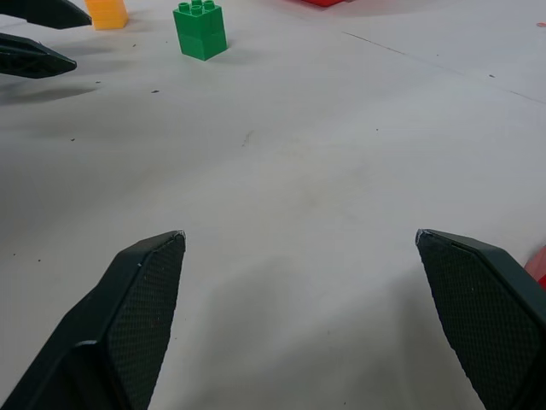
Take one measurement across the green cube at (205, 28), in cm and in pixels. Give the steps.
Real size: about 4.2 cm
Edges: (178, 34), (224, 25)
Size in the image = sqrt((224 - 178)^2 + (34 - 25)^2) = 47 px
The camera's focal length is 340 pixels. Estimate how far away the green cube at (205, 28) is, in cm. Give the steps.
Depth = focal length * real size / size in the image = 340 * 4.2 / 47 = 30.4 cm
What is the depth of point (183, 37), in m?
0.30
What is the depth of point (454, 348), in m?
0.08
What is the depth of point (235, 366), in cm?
11.5
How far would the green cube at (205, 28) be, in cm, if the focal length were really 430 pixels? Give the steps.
Depth = focal length * real size / size in the image = 430 * 4.2 / 47 = 38.4 cm
